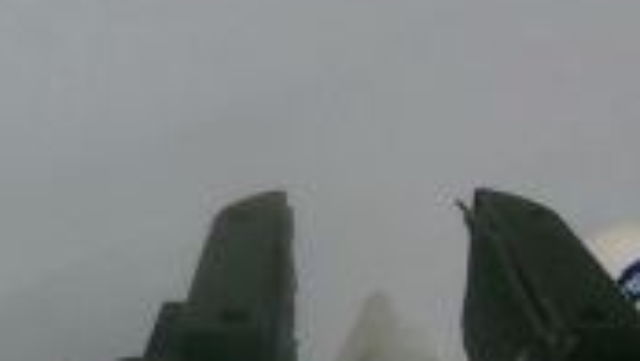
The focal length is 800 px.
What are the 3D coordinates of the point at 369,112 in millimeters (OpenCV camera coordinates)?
(12, -17, 203)

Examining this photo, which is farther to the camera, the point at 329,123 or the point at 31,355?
the point at 329,123

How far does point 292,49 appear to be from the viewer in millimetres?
215

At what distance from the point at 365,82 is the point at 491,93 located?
33 mm

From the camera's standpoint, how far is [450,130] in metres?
0.20

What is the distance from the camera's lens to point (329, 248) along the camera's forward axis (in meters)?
0.17

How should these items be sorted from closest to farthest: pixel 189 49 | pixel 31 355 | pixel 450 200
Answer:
pixel 31 355 < pixel 450 200 < pixel 189 49

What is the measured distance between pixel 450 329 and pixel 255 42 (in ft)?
0.32

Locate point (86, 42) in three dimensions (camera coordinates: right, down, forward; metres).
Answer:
(-0.061, -0.036, 0.209)

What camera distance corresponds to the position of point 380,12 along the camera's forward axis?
0.752 feet

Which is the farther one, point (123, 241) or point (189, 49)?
point (189, 49)

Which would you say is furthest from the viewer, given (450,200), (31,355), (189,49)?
(189,49)

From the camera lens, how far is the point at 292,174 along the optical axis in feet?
0.61

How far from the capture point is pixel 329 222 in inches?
7.02

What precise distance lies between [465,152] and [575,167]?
2.7 cm

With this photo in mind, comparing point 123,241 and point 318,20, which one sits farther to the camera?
point 318,20

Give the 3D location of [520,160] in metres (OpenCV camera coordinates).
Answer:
(0.049, -0.005, 0.198)

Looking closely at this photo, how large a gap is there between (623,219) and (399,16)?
0.277ft

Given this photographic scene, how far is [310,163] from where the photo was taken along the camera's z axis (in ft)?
0.62

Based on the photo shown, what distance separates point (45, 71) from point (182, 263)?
6.8 cm

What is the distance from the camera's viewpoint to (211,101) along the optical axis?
199mm

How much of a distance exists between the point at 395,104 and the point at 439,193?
0.097ft

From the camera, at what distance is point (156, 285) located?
16.3cm
